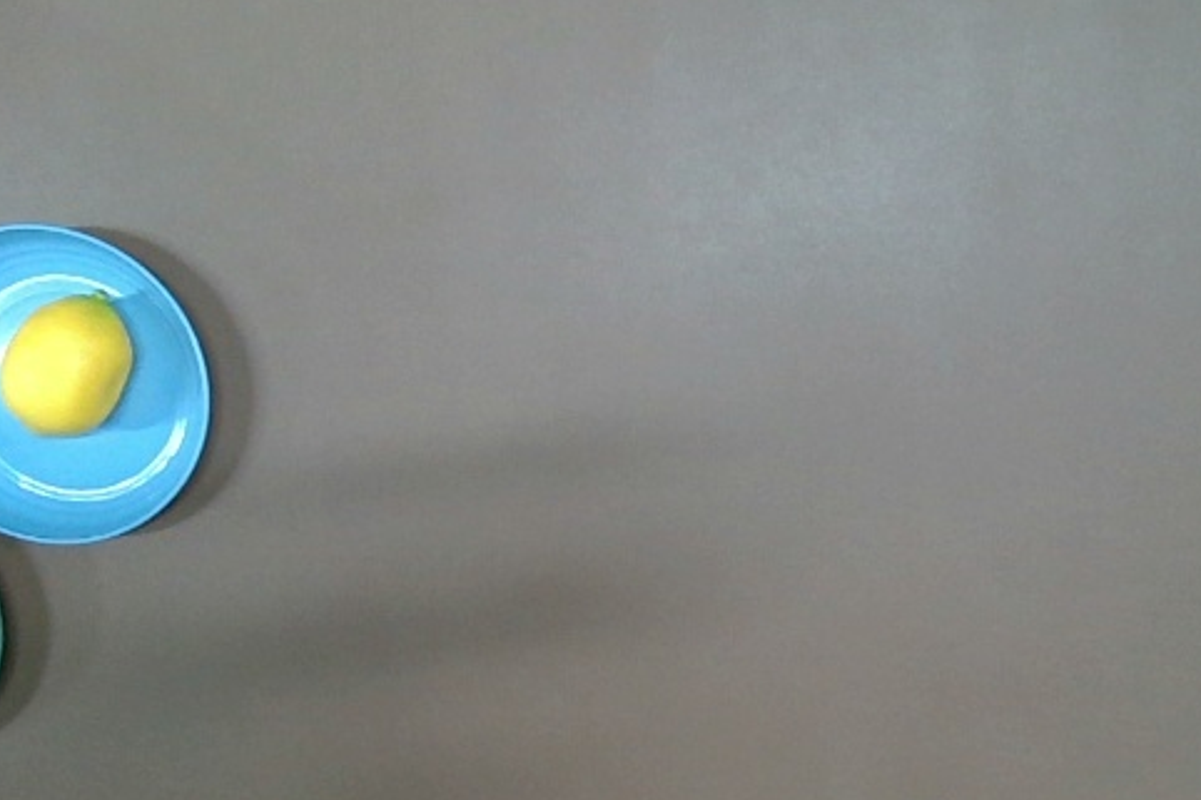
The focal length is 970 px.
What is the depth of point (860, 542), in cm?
64.3
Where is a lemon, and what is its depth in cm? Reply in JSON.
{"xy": [71, 355], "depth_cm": 55.2}
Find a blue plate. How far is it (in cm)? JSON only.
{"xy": [38, 489], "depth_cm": 61.5}
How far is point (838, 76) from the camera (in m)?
0.588
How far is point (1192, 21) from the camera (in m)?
0.585
